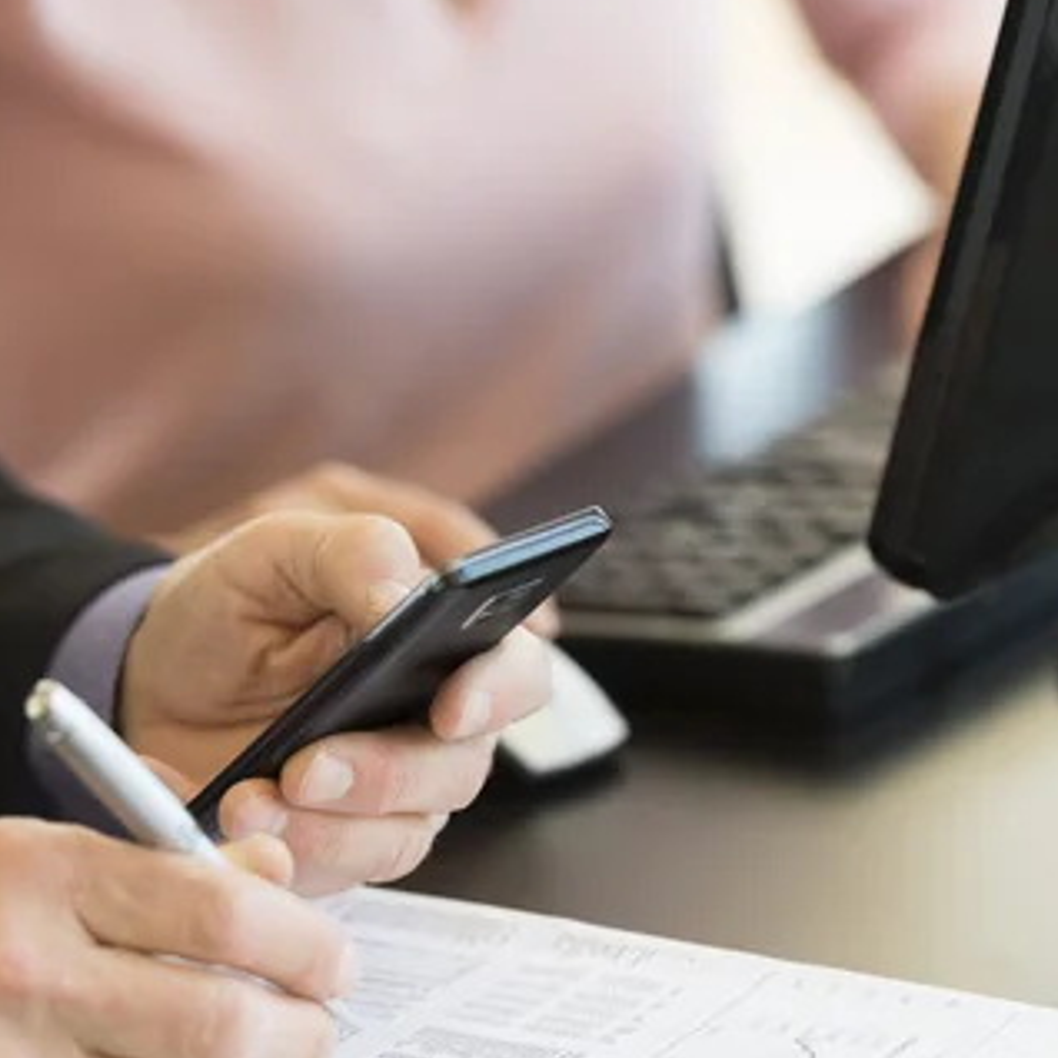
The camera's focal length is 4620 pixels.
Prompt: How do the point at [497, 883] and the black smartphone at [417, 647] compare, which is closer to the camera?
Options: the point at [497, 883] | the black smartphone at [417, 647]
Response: the black smartphone at [417, 647]

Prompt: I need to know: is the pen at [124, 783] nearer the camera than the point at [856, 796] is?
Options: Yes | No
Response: Yes

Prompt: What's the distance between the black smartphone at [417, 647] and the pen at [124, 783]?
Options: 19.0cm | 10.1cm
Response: 10.1cm

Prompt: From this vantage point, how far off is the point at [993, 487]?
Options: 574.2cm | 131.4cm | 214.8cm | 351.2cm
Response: 131.4cm

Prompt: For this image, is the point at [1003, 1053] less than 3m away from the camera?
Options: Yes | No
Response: Yes

